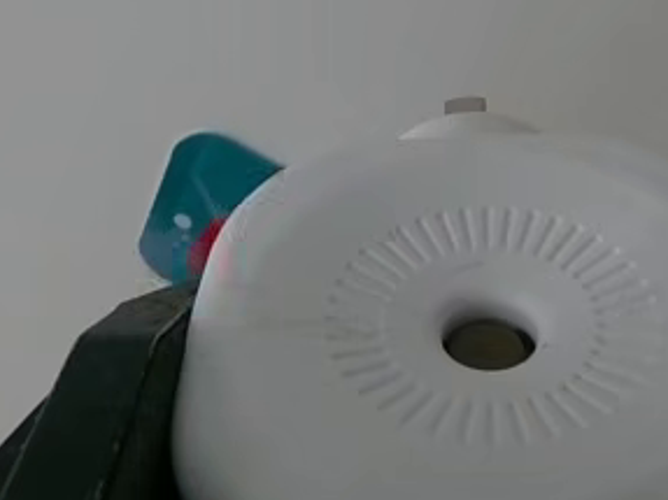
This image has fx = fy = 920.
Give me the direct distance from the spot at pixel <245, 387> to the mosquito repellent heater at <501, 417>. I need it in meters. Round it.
About 0.02 meters.
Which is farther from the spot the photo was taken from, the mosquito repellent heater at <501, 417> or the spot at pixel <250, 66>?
That would be the spot at pixel <250, 66>.
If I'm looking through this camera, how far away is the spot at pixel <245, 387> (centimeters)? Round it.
Depth: 7 centimeters.
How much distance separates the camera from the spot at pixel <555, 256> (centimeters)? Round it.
Estimated at 8 centimeters.
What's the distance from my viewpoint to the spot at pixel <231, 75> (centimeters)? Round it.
The depth is 30 centimeters.
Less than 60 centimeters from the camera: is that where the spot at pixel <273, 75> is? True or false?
True
